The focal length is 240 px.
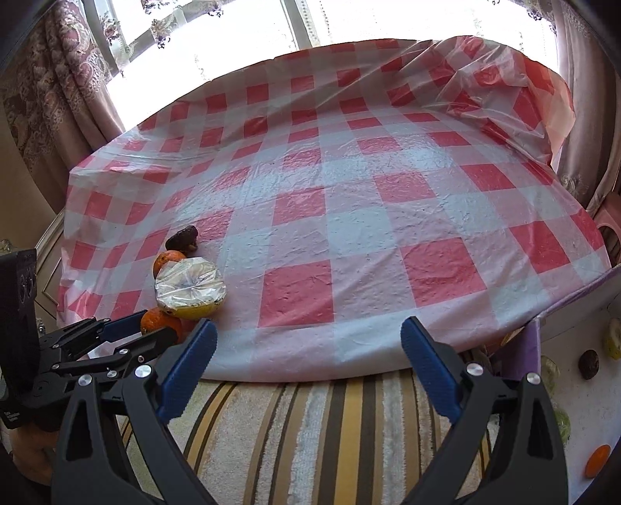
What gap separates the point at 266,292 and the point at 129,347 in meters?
0.118

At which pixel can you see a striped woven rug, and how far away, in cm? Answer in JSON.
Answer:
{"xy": [310, 439], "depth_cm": 10.1}

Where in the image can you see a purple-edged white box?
[532,345]

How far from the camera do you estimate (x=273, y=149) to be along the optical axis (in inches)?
15.24

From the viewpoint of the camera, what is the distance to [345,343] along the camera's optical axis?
14.4 centimetres

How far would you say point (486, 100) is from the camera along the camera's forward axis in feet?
0.829

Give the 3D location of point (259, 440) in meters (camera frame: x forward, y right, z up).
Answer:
(0.102, -0.028, -0.103)

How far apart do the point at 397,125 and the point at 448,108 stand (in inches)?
5.27

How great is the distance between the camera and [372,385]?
0.423 feet

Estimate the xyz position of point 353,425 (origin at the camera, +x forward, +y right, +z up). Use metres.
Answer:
(0.106, 0.024, -0.093)

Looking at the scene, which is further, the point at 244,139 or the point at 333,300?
the point at 244,139

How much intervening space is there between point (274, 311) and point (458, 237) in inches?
6.35

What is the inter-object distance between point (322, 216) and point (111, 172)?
0.489 metres

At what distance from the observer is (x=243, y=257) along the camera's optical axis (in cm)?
22.4

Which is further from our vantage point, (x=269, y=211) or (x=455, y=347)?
(x=269, y=211)

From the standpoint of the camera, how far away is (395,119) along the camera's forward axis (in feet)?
1.216

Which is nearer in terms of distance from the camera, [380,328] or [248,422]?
[248,422]

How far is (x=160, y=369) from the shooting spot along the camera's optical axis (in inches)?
2.69

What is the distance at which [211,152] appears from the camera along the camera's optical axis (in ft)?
1.577
